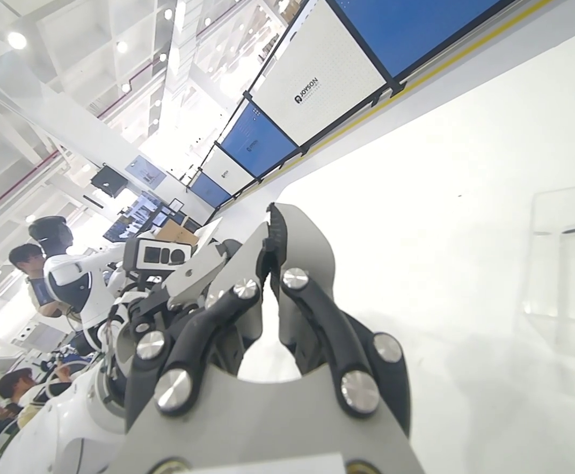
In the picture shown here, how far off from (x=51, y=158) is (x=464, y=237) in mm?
6459

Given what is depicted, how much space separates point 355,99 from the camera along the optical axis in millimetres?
2294

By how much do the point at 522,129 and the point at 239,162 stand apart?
3734 mm

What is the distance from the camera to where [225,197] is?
464.3 cm

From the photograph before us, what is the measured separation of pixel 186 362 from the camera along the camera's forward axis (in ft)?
0.22

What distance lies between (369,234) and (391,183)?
0.10 metres

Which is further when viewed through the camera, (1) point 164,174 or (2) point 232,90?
(2) point 232,90

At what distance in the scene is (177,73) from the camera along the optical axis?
5.41m

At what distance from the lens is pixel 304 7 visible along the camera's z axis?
1.85 m

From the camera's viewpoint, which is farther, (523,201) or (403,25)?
(403,25)

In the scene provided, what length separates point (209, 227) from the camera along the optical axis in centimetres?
174.0

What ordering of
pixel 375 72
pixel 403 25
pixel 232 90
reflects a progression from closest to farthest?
pixel 403 25, pixel 375 72, pixel 232 90

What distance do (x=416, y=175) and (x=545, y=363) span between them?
250mm

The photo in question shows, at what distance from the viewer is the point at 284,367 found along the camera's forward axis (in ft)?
1.02

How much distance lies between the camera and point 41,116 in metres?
3.58

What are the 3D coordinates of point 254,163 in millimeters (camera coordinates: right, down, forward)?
(-466, -1111, 3558)

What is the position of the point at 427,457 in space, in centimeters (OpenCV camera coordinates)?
(9.1, 14.3, 16.9)

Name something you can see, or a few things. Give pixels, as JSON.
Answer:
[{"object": "clear box", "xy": [571, 271]}]
